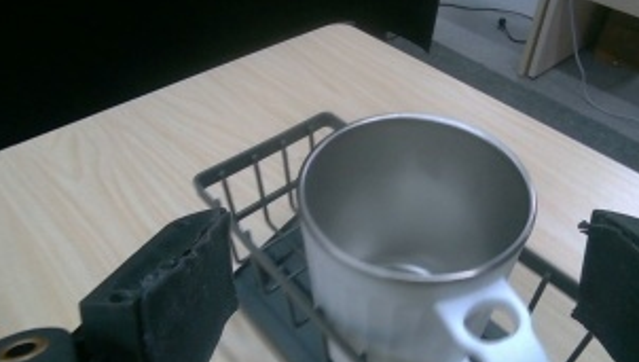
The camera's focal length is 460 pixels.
Q1. how far away is the basket at (257, 170) from the camera in this shot
A rough figure will do.
A1. 0.27 meters.

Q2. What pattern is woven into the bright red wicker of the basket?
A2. The basket isn't red wicker; it's made of dark wire.

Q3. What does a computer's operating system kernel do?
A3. It manages the hardware and shares resources such as memory and processor time among programs.

Q4. How far back from the point at (307, 223) is the point at (193, 111) along the optical axis? A rough figure will do.
A4. 0.31 meters.

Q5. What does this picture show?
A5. A robot gripper's view of a wooden-topped table, with a metal-lined mug sitting in a dark wire basket between the gripper's black fingers.

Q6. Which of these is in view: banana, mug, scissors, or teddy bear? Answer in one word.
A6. Mug

